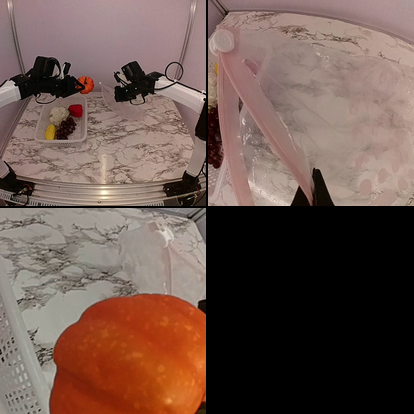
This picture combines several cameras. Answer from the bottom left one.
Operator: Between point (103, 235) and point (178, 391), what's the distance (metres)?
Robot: ~0.505 metres
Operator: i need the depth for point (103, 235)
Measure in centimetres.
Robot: ~53.4 centimetres
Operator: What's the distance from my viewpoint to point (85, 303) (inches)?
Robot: ~17.5 inches
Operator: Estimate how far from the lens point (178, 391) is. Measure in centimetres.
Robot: ~6.5 centimetres
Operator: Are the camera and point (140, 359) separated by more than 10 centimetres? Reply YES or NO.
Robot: NO
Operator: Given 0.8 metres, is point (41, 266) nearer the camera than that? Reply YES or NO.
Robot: YES
